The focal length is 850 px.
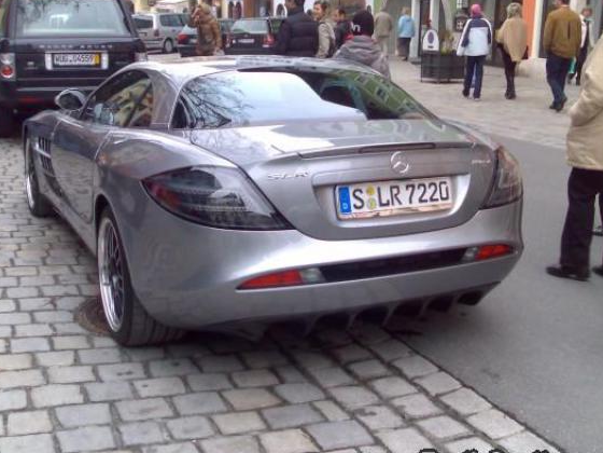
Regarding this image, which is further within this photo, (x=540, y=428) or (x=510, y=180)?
(x=510, y=180)

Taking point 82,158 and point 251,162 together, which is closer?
point 251,162

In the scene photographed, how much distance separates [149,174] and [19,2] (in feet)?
26.4

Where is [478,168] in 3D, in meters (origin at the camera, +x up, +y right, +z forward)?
(0.27, 0.83, 4.00)

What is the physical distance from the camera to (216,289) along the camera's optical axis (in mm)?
3548

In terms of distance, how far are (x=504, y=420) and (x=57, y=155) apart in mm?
3484

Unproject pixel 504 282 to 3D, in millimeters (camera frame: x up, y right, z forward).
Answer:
(-353, 1293, 5462)

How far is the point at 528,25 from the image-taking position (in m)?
24.0

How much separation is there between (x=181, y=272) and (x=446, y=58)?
699 inches

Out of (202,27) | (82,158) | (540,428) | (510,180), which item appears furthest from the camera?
(202,27)

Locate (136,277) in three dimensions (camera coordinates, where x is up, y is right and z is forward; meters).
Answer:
(-0.23, -0.76, 3.90)

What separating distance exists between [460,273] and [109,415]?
168cm

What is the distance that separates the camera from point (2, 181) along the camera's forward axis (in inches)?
334

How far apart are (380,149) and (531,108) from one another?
1271 cm

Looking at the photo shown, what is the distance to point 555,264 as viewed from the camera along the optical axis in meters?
5.81

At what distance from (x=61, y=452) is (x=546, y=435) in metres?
1.88

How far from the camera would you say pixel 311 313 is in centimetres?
363

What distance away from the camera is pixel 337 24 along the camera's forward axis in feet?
49.4

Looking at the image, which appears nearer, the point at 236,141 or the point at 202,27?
the point at 236,141

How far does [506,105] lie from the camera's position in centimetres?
1632

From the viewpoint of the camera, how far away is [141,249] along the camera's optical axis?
3858 mm

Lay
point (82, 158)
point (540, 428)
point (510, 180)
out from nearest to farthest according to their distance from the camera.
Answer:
point (540, 428)
point (510, 180)
point (82, 158)

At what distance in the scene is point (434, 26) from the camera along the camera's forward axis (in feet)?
103
